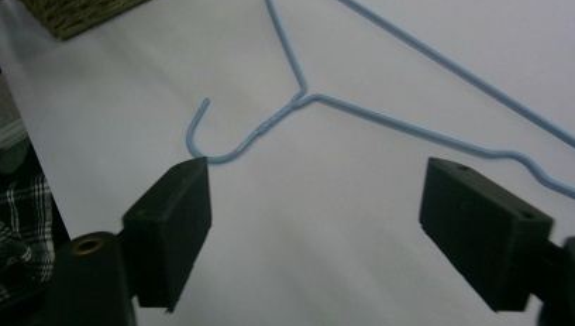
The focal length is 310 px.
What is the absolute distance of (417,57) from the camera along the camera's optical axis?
9.97 inches

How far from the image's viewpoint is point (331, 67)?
255mm

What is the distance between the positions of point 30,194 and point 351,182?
0.861 ft

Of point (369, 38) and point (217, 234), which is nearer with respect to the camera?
point (217, 234)

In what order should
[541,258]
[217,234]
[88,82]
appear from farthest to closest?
[88,82] → [217,234] → [541,258]

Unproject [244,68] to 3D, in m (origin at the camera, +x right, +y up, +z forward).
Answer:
(-0.037, 0.080, 0.261)

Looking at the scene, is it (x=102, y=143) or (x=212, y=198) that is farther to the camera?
(x=102, y=143)

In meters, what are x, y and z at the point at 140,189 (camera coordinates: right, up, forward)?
(-0.104, -0.019, 0.216)

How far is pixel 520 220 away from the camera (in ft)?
0.211

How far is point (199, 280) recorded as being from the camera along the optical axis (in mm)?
186

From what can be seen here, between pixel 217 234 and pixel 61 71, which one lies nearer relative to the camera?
pixel 217 234

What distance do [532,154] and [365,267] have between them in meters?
0.140

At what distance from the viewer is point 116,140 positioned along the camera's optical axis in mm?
236

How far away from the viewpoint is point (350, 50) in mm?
262

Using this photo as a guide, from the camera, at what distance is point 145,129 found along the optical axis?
0.239 meters

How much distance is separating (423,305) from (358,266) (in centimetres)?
4.0

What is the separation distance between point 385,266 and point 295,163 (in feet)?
0.290

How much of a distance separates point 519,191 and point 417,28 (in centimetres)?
15.7

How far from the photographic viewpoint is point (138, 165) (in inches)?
8.84

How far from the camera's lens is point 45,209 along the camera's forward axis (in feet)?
0.806

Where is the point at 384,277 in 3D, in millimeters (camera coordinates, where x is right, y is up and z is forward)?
(57, -67, 180)

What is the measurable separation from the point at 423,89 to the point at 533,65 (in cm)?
9.1

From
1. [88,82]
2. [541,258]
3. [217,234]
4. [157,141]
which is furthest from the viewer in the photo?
[88,82]
